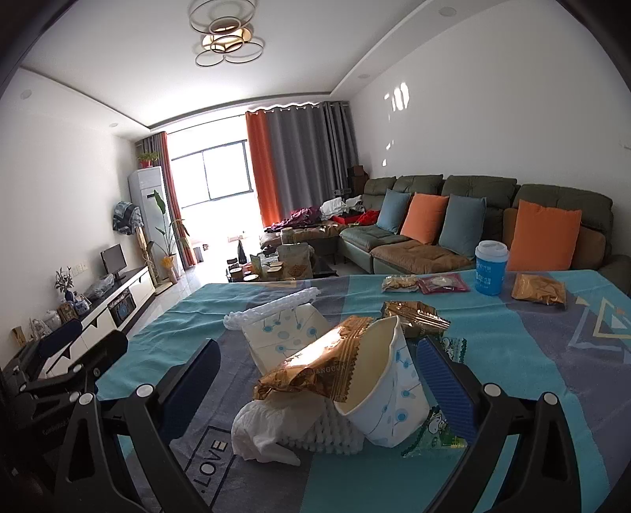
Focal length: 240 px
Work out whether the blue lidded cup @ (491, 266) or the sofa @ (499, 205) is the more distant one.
Farther: the sofa
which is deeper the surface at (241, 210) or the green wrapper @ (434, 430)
The surface at (241, 210) is the farther one.
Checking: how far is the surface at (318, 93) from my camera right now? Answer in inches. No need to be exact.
I'd say 118 inches.
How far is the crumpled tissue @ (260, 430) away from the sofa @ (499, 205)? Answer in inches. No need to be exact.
It's about 68 inches.
